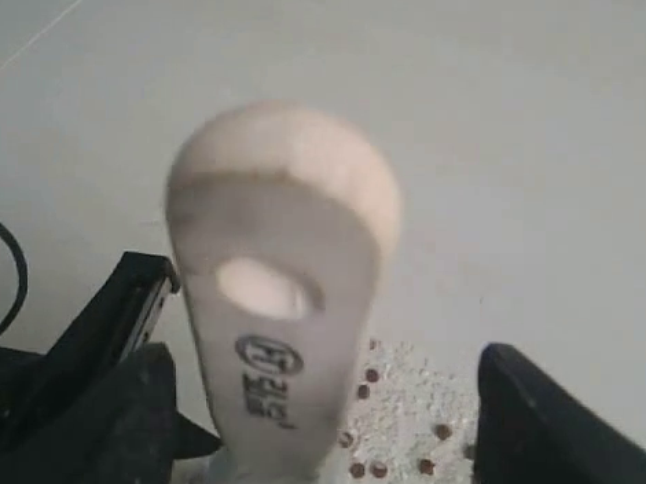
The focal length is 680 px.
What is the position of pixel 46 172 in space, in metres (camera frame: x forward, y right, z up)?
(0.608, -0.248, 0.062)

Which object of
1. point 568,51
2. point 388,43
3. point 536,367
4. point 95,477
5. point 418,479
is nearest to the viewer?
point 95,477

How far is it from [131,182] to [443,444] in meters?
0.338

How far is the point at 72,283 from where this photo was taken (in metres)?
0.518

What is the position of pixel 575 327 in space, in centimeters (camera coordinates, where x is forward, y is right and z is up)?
(37.3, 13.7, -4.6)

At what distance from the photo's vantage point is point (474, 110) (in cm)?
48.1

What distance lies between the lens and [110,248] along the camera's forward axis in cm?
52.6

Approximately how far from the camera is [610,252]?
390mm

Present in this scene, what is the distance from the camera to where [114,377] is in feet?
0.336

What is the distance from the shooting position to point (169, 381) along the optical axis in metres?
0.114

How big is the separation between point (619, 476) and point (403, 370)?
0.315 meters

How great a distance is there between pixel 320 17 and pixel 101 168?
236mm

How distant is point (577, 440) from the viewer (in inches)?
3.44

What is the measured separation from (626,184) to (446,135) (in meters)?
0.124

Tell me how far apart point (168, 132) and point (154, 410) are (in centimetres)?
50.4

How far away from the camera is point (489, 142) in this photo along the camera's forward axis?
18.17 inches

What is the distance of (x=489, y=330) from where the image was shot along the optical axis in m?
0.388

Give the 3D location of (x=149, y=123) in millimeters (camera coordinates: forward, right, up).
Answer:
(601, -155, 106)

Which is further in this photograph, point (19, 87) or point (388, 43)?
point (19, 87)

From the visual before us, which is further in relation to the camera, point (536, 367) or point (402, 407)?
point (402, 407)

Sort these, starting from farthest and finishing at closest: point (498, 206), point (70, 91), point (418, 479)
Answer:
point (70, 91), point (498, 206), point (418, 479)

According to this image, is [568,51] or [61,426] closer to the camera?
[61,426]

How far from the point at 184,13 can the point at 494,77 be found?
34.8 centimetres
